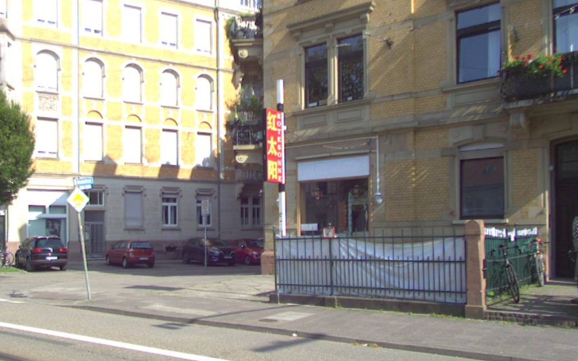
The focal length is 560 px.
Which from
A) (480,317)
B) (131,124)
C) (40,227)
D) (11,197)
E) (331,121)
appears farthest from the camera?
(131,124)

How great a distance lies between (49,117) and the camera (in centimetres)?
3166

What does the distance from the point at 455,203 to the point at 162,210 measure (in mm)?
23684

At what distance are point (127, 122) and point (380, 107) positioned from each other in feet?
70.5

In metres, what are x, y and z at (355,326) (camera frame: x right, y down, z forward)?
(1.07, 2.34, 9.37)

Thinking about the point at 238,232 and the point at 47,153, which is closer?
the point at 47,153

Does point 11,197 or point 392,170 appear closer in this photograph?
point 392,170

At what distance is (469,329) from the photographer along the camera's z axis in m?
9.17

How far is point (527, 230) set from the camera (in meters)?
14.0

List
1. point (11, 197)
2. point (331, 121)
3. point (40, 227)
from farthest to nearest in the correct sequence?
1. point (40, 227)
2. point (11, 197)
3. point (331, 121)

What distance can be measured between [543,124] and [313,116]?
6348 millimetres

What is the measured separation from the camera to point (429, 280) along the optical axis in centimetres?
1051

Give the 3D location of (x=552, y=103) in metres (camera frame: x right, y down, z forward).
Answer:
(6.01, -1.68, 14.52)

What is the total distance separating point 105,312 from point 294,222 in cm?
874

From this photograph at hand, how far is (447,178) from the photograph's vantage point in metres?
16.6

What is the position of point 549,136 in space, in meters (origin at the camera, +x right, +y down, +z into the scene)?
(6.36, -1.02, 15.46)

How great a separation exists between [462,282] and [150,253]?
68.2 ft

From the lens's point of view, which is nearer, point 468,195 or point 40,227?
point 468,195

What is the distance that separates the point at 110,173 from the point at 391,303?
26438 mm

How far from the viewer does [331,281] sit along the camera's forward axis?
1150 cm

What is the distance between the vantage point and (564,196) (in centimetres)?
1642

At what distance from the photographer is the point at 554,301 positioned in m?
11.3

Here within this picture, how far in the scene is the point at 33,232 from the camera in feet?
102
